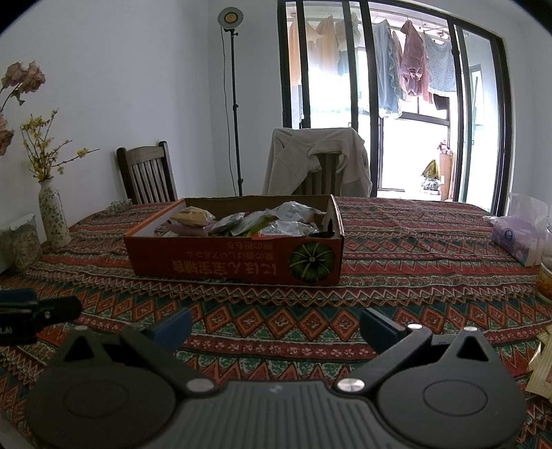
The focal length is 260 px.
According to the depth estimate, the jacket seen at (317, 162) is 123 centimetres from the camera.
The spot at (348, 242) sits 46 centimetres from the camera.
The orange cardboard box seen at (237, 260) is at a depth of 34 centimetres.
